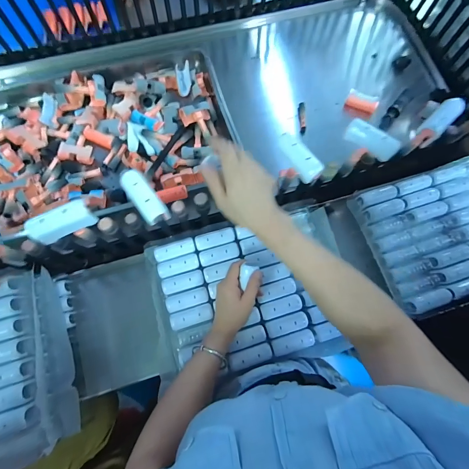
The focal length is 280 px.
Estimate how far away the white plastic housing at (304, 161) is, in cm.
40.3
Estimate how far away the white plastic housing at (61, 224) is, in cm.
38.1
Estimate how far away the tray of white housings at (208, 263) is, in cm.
53.7
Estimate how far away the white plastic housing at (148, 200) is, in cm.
37.7
